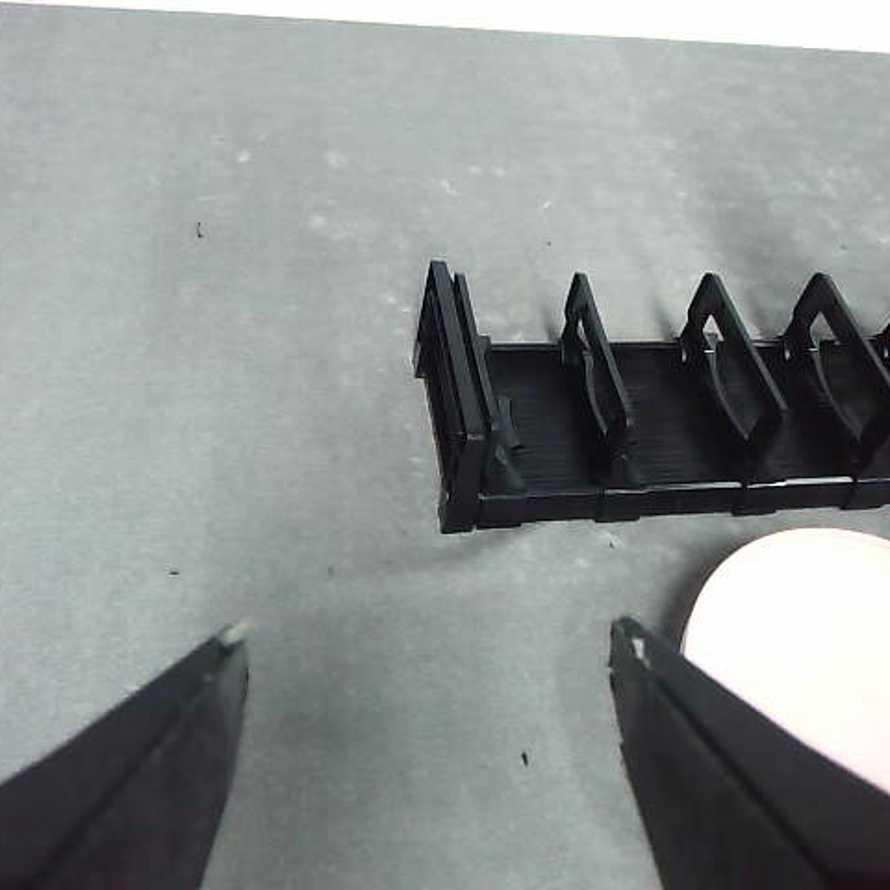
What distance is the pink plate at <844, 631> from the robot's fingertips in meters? Approx. 0.37 m
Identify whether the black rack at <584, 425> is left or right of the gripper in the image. Right
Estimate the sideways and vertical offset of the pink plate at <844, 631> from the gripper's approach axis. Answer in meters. 0.20 m right, 0.16 m down
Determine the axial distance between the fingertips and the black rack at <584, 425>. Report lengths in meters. Approx. 0.34 m
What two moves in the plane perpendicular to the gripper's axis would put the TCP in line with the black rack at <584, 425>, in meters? 0.08 m right, 0.08 m down
